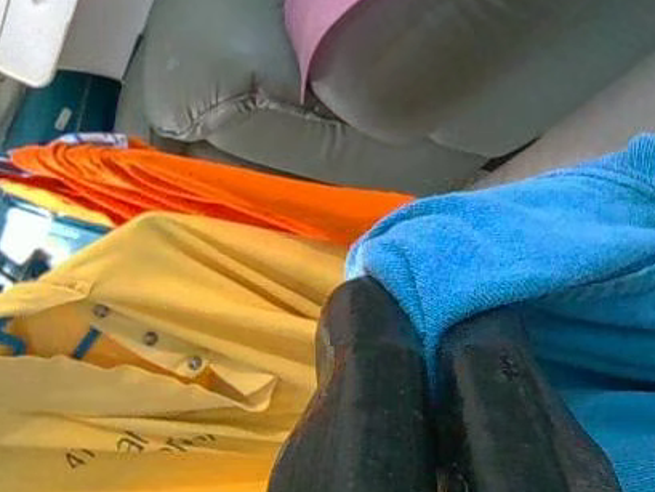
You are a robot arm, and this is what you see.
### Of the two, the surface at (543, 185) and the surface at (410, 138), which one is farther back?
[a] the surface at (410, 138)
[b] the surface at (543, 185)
a

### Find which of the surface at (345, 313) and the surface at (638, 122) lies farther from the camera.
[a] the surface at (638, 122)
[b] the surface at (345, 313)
a

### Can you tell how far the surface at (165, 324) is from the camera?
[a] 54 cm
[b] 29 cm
a

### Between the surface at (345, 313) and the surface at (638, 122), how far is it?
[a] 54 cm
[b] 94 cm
b

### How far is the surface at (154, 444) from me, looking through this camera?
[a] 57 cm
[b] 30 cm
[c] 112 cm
a

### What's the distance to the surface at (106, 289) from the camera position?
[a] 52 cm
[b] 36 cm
a

